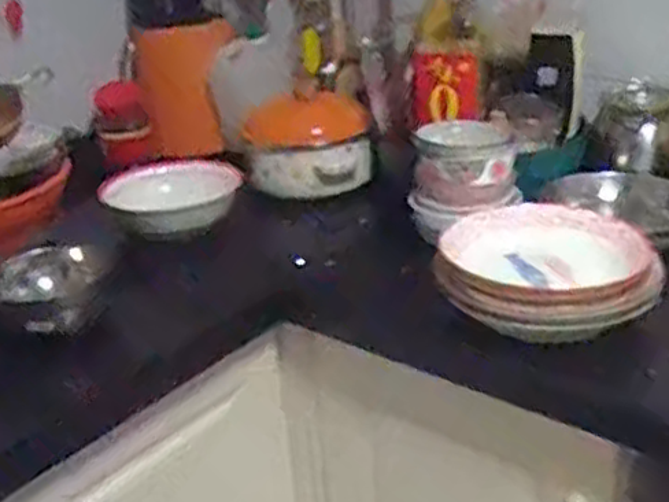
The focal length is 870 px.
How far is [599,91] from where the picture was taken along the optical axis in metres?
1.059

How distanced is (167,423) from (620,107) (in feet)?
2.139

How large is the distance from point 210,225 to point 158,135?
260 mm

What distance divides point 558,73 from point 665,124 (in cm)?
14.3

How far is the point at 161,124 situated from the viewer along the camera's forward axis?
1321 mm

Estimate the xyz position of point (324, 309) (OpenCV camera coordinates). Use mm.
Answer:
(-14, 79, 1174)

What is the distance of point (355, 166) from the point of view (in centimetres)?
116.4

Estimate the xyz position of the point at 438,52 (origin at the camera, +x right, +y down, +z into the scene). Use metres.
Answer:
(0.117, -0.224, 0.981)

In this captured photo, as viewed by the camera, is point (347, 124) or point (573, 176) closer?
point (573, 176)

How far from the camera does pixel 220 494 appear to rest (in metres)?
1.027

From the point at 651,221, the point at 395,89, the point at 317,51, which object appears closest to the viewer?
the point at 651,221

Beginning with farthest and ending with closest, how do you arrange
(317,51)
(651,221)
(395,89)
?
(317,51), (395,89), (651,221)

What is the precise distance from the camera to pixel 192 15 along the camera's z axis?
1.285m

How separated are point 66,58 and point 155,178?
0.723ft

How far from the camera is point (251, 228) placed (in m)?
1.157

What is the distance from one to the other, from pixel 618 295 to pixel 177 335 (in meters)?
0.573

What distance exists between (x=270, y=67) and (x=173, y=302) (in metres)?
0.391

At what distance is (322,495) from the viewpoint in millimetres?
1134

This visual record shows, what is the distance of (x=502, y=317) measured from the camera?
785mm

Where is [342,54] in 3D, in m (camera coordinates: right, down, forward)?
(0.011, -0.284, 1.251)

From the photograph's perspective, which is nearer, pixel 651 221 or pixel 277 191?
pixel 651 221

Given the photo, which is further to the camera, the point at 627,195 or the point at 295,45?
the point at 295,45

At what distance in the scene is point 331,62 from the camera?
1247mm
